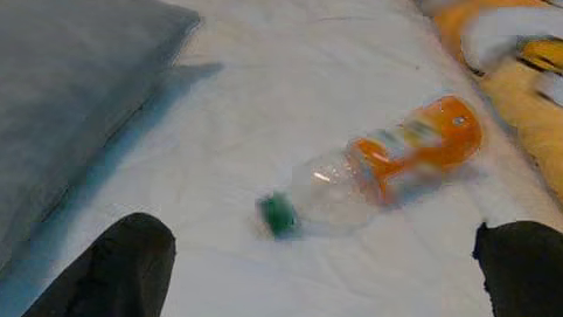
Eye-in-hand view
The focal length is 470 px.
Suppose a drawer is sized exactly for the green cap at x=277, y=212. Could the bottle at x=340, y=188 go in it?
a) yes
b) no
b
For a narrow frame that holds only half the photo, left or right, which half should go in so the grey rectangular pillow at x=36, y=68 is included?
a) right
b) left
b
